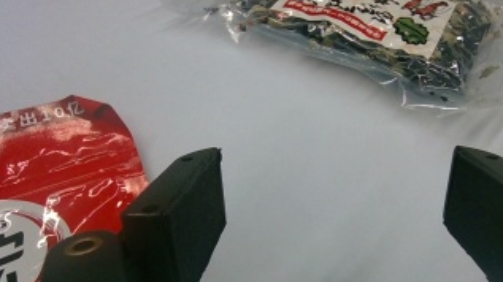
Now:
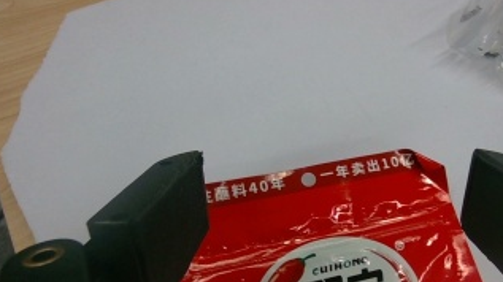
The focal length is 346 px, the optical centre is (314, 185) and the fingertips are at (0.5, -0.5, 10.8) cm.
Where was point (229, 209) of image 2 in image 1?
out of view
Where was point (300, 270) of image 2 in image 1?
out of view
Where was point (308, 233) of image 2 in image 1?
out of view
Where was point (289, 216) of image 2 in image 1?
out of view
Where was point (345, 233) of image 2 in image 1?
out of view
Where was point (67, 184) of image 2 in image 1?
out of view
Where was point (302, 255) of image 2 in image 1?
out of view
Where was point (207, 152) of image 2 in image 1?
out of view
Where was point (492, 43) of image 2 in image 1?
[215, 1]
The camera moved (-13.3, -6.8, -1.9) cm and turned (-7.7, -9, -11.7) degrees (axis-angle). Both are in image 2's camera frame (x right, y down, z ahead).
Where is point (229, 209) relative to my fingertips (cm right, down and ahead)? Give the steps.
In image 1: out of view, so can't triangulate
Depth ≈ 17.7 cm
Right of the camera = (x − centre x) × depth / focal length = (229 − 314) × 17.7 / 346 = -4.3 cm
Down from the camera = (y − centre y) × depth / focal length = (209 − 185) × 17.7 / 346 = 1.2 cm
From the fingertips = (right, down, depth) − fingertips = (-4.3, 1.2, 17.7) − (0.5, -0.5, 10.8) = (-4.8, 1.7, 6.9) cm
Between the fingers? no
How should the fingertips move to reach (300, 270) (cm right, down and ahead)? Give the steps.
In image 1: out of view, so can't triangulate
Depth ≈ 17.6 cm
Right of the camera = (x − centre x) × depth / focal length = (300 − 314) × 17.6 / 346 = -0.7 cm
Down from the camera = (y − centre y) × depth / focal length = (270 − 185) × 17.6 / 346 = 4.3 cm
From the fingertips = (right, down, depth) − fingertips = (-0.7, 4.3, 17.6) − (0.5, -0.5, 10.8) = (-1.2, 4.8, 6.8) cm
Between the fingers? no
